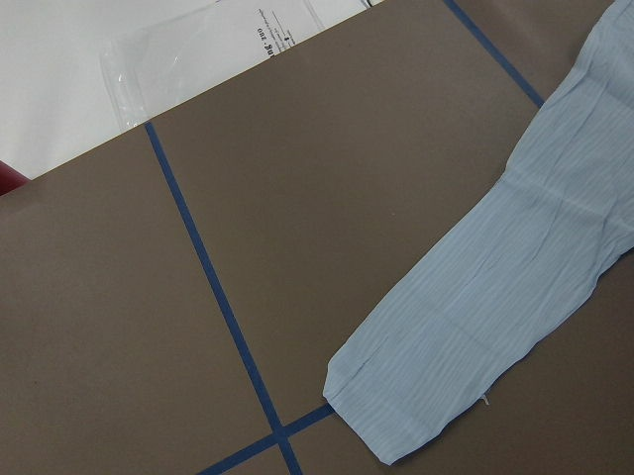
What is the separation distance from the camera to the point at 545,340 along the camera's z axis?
1.368ft

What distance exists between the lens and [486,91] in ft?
1.694

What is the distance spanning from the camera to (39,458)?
443 mm

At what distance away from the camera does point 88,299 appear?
0.494m

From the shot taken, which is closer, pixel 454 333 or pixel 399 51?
pixel 454 333

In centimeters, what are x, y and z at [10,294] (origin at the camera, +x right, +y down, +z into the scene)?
(-34.1, 6.0, 51.0)

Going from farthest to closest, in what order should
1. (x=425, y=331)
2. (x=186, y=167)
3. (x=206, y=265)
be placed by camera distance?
(x=186, y=167)
(x=206, y=265)
(x=425, y=331)

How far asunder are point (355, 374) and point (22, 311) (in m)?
0.367

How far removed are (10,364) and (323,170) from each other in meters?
0.390

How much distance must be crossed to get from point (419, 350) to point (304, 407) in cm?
11.8

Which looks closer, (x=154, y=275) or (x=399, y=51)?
(x=154, y=275)

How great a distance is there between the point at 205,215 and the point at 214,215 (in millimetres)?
10

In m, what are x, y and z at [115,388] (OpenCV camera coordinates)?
(-0.200, 0.147, 0.456)

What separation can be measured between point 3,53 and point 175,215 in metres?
0.564

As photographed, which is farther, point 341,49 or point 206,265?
point 341,49

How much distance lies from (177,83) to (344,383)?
532 mm

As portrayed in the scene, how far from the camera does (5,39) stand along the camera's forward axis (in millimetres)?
809

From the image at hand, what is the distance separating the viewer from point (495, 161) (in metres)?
0.485

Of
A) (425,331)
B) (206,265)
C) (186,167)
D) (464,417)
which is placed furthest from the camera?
(186,167)

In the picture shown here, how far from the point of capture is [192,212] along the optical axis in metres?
0.515

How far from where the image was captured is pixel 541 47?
52.6cm

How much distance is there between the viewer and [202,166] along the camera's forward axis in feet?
1.753

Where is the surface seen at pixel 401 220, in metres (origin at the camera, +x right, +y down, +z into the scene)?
(0.087, -0.021, 0.477)
